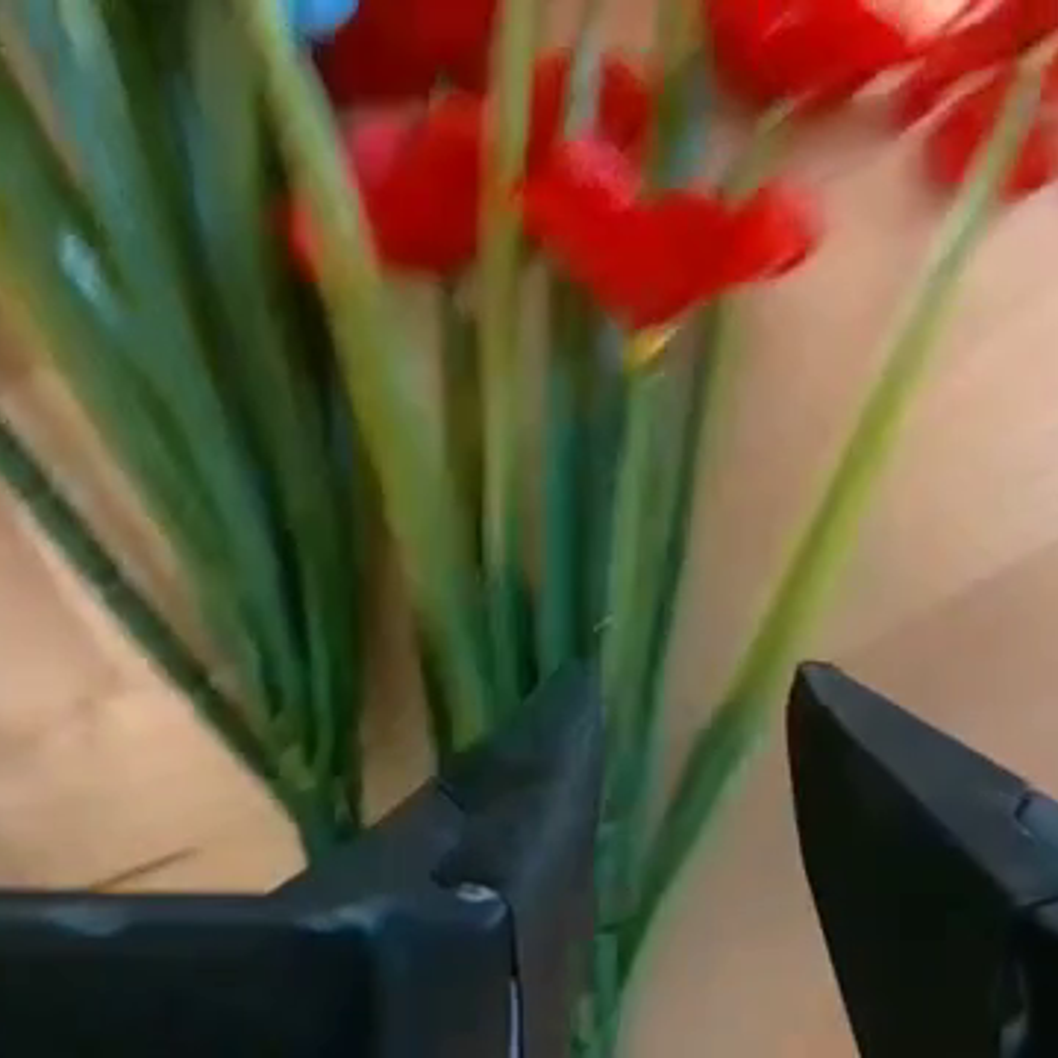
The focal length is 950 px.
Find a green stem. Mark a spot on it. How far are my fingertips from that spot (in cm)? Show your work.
Where the fingertips would meet: at (667, 705), depth ≈ 11.0 cm
Green stem: at (821, 548), depth ≈ 13.0 cm
Forward = object depth − fingertip depth = 13.0 − 11.0 = 2.0 cm
Right of the fingertips ≈ 2.3 cm
Down from the fingertips ≈ -1.8 cm
Total distance = √(forward² + right² + down²) = √(2.0² + 2.3² + (-1.8)²) = 3.5 cm
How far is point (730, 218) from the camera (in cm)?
11.3
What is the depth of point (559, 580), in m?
0.133
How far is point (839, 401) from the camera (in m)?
0.126
